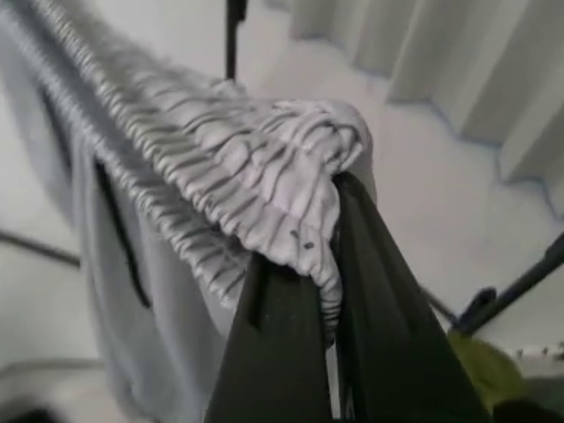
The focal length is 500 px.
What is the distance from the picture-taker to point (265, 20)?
5.578 ft

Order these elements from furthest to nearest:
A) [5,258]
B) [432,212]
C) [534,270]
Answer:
[432,212] → [5,258] → [534,270]

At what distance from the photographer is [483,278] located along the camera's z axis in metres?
1.24

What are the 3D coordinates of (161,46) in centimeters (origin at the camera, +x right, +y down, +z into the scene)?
(-39.3, -53.8, 158.4)

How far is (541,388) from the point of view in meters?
0.83

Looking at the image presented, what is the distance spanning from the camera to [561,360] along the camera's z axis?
0.68 m

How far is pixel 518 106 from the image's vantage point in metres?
1.32

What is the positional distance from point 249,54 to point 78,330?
997 millimetres

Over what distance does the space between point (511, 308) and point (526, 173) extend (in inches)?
15.33

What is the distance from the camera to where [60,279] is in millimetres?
1120

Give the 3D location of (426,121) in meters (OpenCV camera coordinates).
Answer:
(0.444, -0.276, 1.514)

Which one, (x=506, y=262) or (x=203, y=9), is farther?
(x=203, y=9)

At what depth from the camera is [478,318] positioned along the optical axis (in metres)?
0.94

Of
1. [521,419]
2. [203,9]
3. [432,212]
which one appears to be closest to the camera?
[521,419]

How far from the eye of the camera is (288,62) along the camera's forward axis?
160.0 centimetres

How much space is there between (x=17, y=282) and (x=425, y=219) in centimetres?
100.9

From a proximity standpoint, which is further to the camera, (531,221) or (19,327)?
(531,221)

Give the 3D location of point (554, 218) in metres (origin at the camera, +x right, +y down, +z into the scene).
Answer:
(0.748, 0.019, 1.364)

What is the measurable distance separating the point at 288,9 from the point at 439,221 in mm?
933

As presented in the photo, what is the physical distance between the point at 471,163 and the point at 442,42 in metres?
0.36

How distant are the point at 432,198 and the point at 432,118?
11.91 inches

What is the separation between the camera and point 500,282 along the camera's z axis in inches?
48.75
